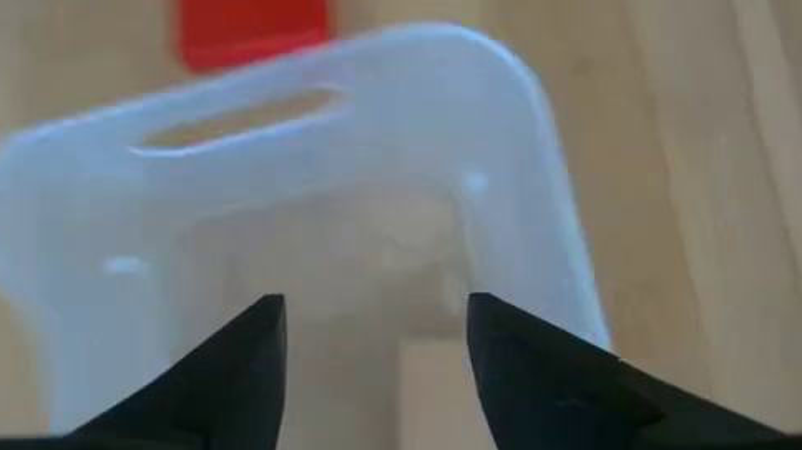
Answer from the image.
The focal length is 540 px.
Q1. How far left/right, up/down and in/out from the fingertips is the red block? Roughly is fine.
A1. 2 in to the left, 2 in up and 5 in forward

